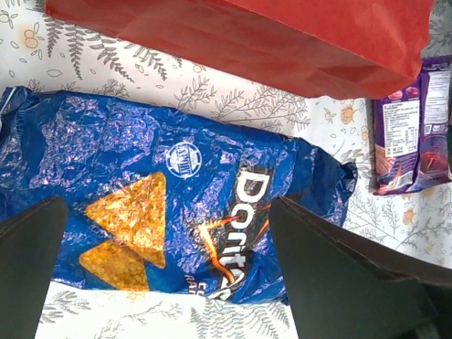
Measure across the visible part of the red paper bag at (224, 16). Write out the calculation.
True size ≈ 27.3 cm
Opposite edges: (54, 16), (427, 16)
Size in pixels = 427 - 54 = 373 px
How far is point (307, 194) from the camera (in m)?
0.316
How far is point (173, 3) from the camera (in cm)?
19.8
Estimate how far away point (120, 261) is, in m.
0.268
